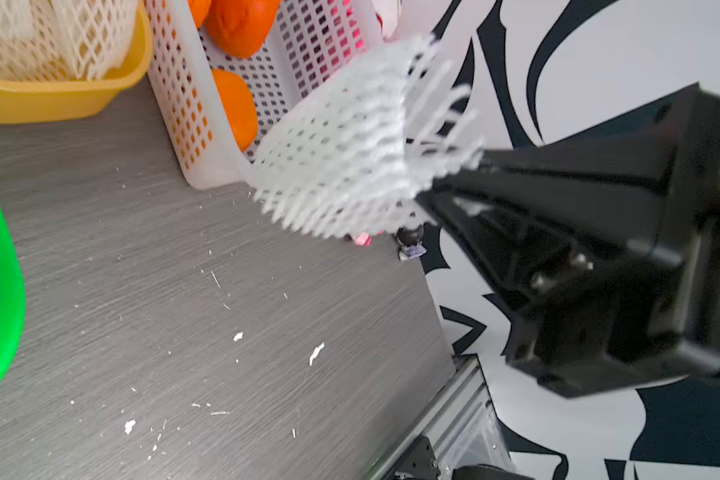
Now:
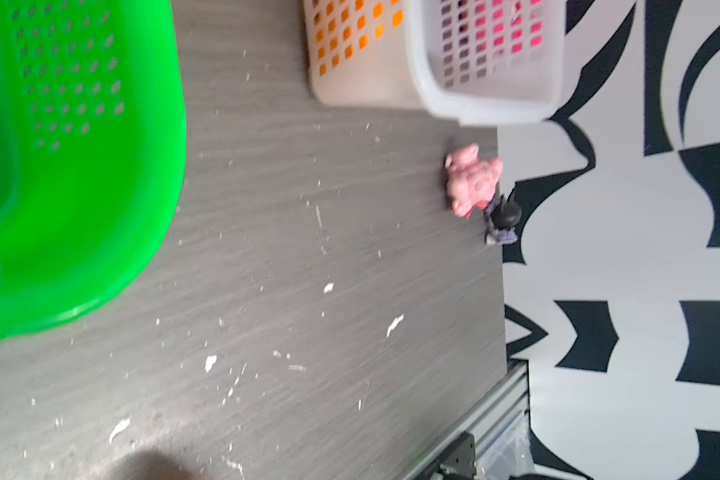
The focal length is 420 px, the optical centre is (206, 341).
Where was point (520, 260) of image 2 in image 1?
[443, 265]
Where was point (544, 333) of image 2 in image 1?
[483, 326]
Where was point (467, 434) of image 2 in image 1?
[422, 437]
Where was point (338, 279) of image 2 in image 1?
[247, 327]
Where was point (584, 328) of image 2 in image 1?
[515, 316]
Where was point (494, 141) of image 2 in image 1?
hidden
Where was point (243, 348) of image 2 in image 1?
[160, 407]
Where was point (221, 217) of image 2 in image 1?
[118, 303]
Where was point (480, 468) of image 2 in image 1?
[444, 468]
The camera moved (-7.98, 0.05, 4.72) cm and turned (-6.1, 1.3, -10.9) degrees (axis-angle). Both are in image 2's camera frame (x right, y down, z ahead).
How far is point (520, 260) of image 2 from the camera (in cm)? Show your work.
Same point in image 1: (443, 265)
Lens distortion: small
Without the rotation = (443, 265) rotated by (6.1, -1.3, 10.9) degrees = (449, 266)
Shift in x = 449 − 520 = -71 px
Pixels from centre = 449 − 206 = 243 px
Depth = (focal length × move right − pixels from centre × move ahead) / shift = (420 × (-7.98) − 243 × 4.72) / (-71) = (-3351.6 − 1146.96) / (-71) = -4498.56 / (-71) = 63.4 cm
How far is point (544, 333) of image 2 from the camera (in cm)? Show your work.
Same point in image 1: (483, 326)
Lens distortion: small
Without the rotation = (483, 326) rotated by (6.1, -1.3, 10.9) degrees = (472, 333)
Shift in x = 472 − 544 = -72 px
Pixels from centre = 472 − 206 = 266 px
Depth = (focal length × move right − pixels from centre × move ahead) / shift = (420 × (-7.98) − 266 × 4.72) / (-72) = (-3351.6 − 1255.52) / (-72) = -4607.12 / (-72) = 64.0 cm
